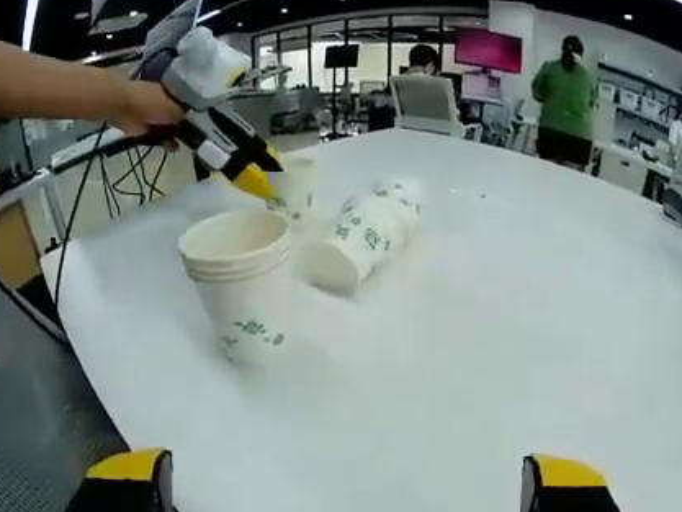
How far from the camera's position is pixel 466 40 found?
2.334 meters

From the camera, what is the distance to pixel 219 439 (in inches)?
7.27

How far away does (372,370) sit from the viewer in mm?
238

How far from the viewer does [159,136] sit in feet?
1.069

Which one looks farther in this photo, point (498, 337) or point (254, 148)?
point (254, 148)

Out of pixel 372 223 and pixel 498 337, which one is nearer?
pixel 498 337

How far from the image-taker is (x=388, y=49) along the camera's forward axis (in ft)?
15.715

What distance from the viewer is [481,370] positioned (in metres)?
0.234

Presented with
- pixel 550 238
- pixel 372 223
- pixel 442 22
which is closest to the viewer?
pixel 372 223

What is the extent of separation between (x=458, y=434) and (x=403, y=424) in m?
0.037

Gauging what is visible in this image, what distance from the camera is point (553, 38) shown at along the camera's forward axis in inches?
130.28

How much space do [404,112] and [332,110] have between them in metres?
2.621

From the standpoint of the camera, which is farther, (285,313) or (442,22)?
(442,22)

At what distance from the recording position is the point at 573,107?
175.2cm

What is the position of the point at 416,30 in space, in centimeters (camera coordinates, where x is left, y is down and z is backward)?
(-116.2, -363.0, -455.0)

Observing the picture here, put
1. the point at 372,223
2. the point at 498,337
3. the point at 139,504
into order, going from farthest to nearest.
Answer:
the point at 372,223 → the point at 498,337 → the point at 139,504

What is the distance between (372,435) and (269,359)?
0.093 meters

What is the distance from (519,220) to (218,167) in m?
0.435

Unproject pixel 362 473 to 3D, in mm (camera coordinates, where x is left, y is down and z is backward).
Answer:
(-12, 122, -167)

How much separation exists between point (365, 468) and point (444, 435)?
2.14 inches

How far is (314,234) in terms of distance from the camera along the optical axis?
42.9cm

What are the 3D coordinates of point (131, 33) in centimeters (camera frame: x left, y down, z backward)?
(348.4, -388.1, -413.0)

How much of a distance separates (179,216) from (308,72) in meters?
5.542
